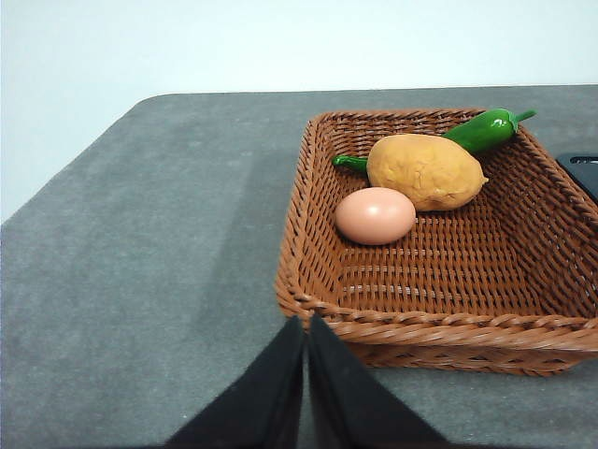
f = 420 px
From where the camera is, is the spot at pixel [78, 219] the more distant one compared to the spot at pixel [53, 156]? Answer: No
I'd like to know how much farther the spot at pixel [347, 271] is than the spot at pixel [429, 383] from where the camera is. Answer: Approximately 6 cm
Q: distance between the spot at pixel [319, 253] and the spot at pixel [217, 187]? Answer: Approximately 20 cm
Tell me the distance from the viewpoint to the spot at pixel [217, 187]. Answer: Approximately 43 cm
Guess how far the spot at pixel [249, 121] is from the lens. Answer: Approximately 60 cm
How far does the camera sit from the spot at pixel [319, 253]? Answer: Approximately 27 cm
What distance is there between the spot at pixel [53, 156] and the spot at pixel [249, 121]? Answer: Approximately 41 cm
